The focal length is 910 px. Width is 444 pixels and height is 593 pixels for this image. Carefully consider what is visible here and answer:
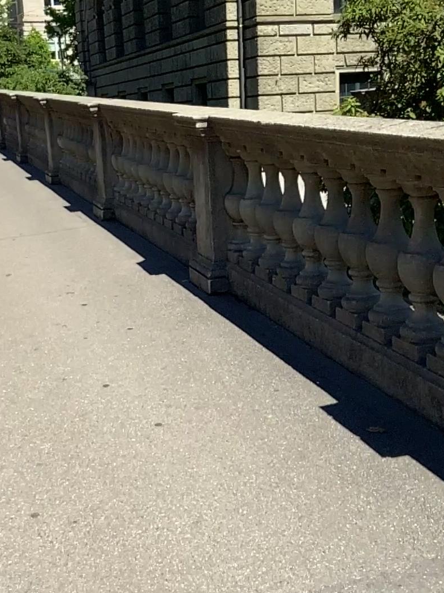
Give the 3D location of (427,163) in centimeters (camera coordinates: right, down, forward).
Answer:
(69, -45, 305)

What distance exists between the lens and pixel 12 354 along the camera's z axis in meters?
4.35

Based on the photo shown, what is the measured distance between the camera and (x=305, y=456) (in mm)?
3151

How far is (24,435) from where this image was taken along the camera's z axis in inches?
137

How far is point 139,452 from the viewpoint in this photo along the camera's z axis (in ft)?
10.7

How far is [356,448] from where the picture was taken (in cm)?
319

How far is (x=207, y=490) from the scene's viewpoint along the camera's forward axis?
9.64 ft

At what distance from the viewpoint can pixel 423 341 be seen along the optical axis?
3.43 metres

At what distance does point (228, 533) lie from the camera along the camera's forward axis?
2.66 m

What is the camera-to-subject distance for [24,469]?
3190mm
